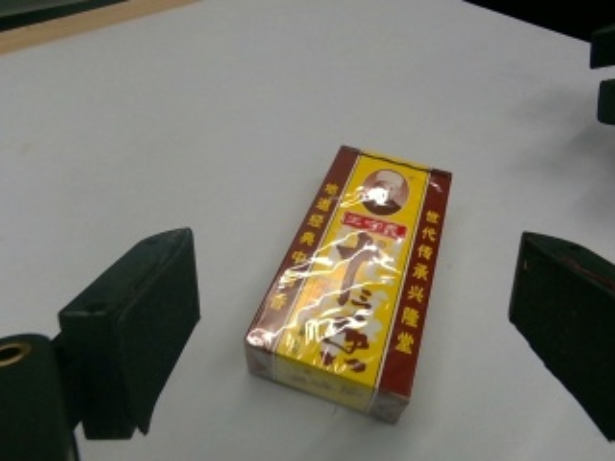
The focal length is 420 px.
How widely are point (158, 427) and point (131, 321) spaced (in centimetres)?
9.7

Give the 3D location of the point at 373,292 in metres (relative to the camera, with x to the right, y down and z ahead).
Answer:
(0.025, 0.023, 0.156)

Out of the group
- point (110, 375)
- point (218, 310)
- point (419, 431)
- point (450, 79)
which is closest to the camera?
point (110, 375)

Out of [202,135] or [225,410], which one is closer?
[225,410]

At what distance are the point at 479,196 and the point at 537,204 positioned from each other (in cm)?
3.2

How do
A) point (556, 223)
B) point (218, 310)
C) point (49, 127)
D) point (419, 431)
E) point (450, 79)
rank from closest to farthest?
point (419, 431) → point (218, 310) → point (556, 223) → point (49, 127) → point (450, 79)

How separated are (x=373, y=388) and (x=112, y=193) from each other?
167 mm

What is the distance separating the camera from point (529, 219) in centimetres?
22.0

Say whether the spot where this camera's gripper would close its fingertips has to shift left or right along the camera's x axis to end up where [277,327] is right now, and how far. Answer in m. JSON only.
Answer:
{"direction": "left", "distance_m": 0.022}

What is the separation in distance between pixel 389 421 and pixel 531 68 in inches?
12.50

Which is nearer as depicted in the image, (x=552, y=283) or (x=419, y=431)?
(x=552, y=283)

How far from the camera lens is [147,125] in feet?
0.854

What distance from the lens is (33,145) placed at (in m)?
0.243

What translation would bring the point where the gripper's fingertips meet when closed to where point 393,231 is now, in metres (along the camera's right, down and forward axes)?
(0.025, -0.007, 0.065)

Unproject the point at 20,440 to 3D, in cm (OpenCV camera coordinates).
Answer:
(-3.1, 2.3, 4.6)

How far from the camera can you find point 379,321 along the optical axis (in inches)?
5.83

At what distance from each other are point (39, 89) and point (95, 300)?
28.2 centimetres

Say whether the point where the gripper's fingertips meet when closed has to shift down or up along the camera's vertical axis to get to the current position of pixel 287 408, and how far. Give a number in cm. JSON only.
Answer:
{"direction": "down", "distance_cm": 5.7}

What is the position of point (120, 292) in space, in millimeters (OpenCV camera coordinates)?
(-31, 10, 68)

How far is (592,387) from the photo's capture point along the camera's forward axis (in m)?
0.072

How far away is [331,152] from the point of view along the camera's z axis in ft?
0.821

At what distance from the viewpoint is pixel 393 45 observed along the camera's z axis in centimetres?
35.2

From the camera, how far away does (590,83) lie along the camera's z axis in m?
0.325

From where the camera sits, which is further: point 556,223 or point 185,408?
point 556,223

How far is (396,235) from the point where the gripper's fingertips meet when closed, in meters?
0.069

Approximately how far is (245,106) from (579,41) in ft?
1.055

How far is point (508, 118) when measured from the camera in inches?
11.23
